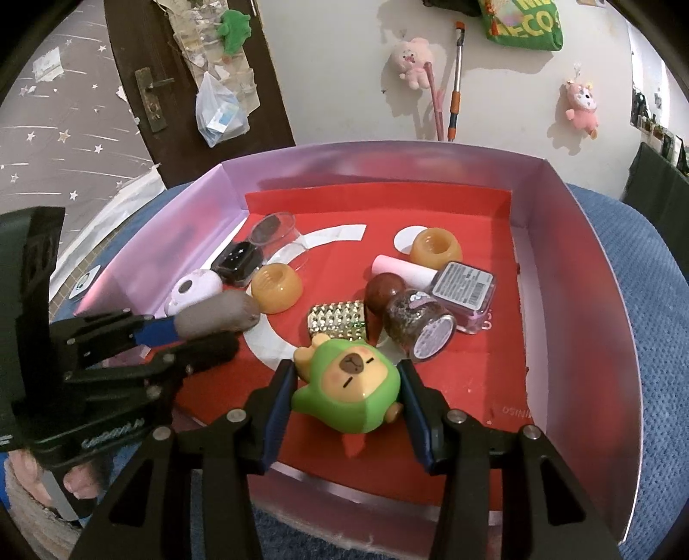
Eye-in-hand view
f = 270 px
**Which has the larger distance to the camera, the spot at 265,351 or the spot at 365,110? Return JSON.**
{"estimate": "spot at 365,110"}

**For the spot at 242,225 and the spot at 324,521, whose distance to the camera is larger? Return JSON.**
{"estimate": "spot at 242,225"}

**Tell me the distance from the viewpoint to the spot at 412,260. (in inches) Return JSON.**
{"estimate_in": 6.5}

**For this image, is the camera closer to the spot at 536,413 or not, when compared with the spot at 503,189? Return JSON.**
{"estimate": true}

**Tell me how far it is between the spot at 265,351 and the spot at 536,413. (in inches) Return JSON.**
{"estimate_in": 6.2}

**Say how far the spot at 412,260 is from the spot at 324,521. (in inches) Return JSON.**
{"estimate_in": 5.9}

